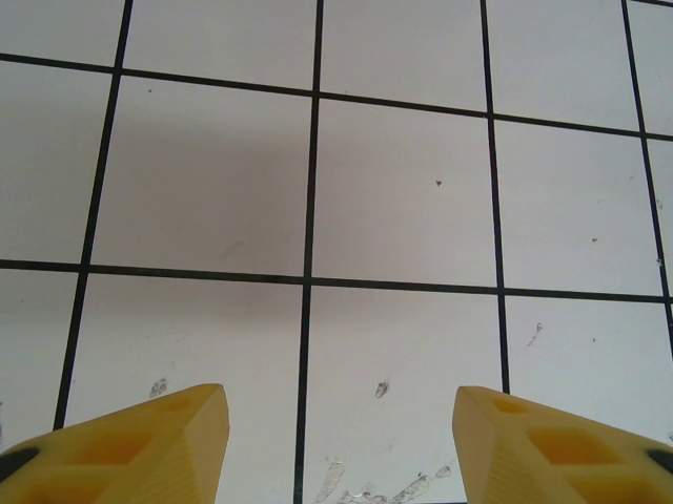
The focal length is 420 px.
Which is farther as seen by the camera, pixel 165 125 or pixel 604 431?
pixel 165 125

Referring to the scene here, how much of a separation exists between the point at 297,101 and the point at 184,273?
10.5 cm

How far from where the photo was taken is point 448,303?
8.16 inches

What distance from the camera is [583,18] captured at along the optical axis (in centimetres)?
26.1

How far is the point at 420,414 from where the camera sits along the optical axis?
194mm

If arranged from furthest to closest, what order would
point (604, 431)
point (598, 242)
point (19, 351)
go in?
point (598, 242) > point (19, 351) > point (604, 431)

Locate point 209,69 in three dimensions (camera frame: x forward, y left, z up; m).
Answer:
(0.213, 0.064, 0.095)

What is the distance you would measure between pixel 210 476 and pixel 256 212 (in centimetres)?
14.0

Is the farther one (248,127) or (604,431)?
(248,127)

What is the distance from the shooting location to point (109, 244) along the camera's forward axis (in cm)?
18.8

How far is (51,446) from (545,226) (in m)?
0.231

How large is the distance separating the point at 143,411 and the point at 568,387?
0.206 m

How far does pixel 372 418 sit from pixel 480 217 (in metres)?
0.116

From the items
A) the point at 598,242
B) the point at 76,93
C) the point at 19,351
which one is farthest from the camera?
the point at 598,242

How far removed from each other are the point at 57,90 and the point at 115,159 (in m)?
0.045

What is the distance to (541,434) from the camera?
0.225 feet

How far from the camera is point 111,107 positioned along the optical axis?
0.201 meters

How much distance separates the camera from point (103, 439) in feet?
0.222

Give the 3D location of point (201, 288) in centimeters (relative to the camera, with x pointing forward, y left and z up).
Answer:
(19.0, 6.1, -1.6)

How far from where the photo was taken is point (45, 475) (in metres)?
0.058

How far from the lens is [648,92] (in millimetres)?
256

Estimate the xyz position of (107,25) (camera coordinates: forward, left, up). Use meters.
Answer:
(0.210, 0.115, 0.117)

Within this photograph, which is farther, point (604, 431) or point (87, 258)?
point (87, 258)
